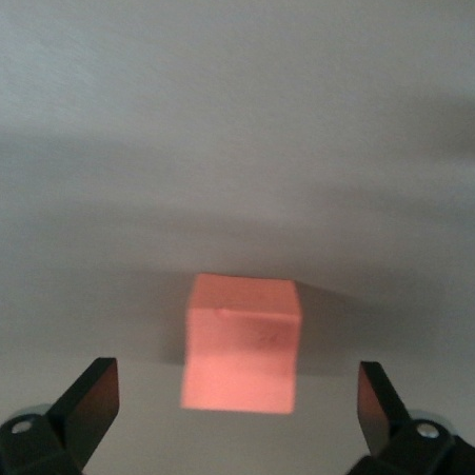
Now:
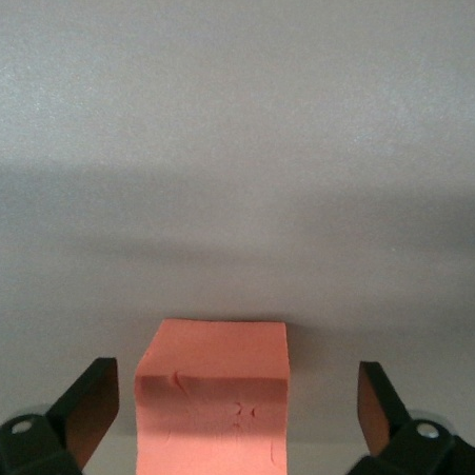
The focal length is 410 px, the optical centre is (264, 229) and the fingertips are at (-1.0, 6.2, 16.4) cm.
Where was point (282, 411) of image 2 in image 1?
[295, 342]
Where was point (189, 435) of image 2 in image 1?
[222, 355]
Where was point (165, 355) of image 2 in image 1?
[203, 299]
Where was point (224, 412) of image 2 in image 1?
[250, 338]
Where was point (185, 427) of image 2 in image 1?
[220, 348]
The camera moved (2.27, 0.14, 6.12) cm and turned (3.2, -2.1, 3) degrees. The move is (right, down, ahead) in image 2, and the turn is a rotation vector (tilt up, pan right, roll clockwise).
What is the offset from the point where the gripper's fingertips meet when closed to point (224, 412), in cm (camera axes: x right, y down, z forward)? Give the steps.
Match in image 1: (250, 338)
Lens distortion: small
With the camera's turn undone = (250, 338) rotated by (-3.2, 2.1, -3) degrees = (271, 363)
Parallax in y = 363 - 412 = -49 px
Pixels from centre = 363 - 229 = 134 px
Depth = (focal length * move down - pixels from centre * move ahead) / parallax = (410 * 0.14 - 134 * 6.12) / (-49) = (57.4 - 820.08) / (-49) = -762.68 / (-49) = 15.6 cm
Right of the camera = (x - centre x) * depth / focal length = (224 - 264) * 15.6 / 410 = -1.5 cm
Down from the camera = (y - centre y) * depth / focal length = (412 - 229) * 15.6 / 410 = 7.0 cm
From the fingertips = (right, down, depth) - fingertips = (-1.5, 7.0, 15.6) - (-1.0, 6.2, 16.4) = (-0.5, 0.8, -0.8) cm
Between the fingers? yes
